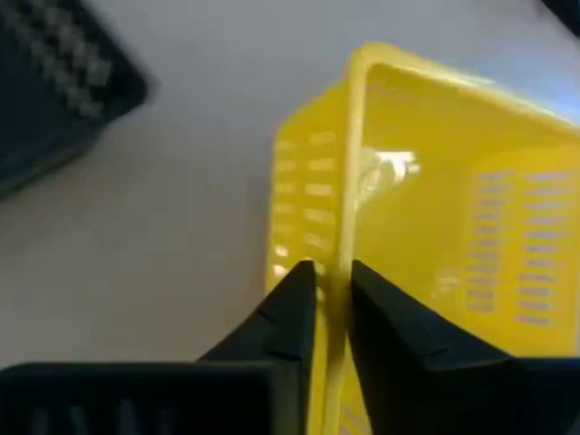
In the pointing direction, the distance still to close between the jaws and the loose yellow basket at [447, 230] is 82 millimeters.
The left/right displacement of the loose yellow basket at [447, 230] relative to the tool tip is 59 millimeters right.
